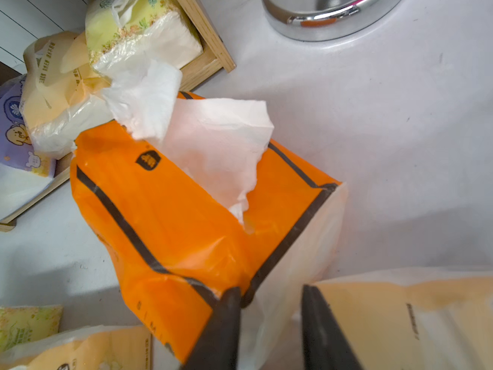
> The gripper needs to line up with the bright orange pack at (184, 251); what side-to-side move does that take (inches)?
Something like 1.3in to the left.
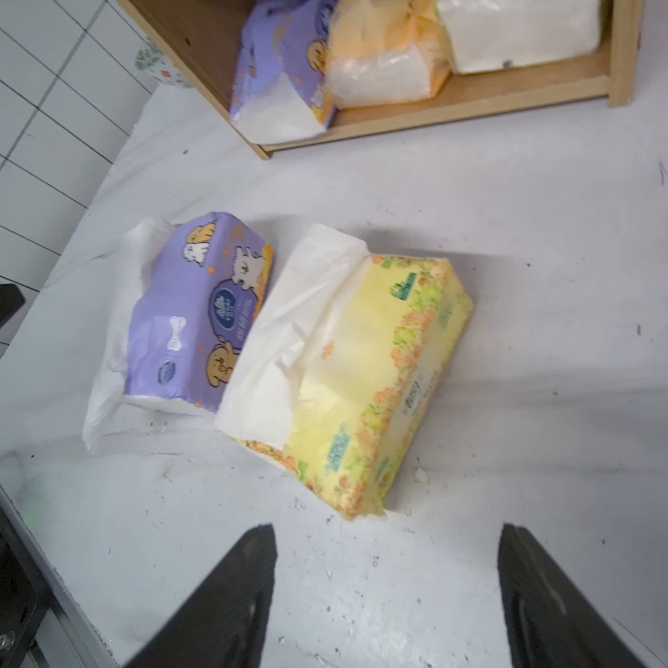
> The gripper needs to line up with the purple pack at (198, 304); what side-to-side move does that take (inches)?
Something like 5.1in to the left.
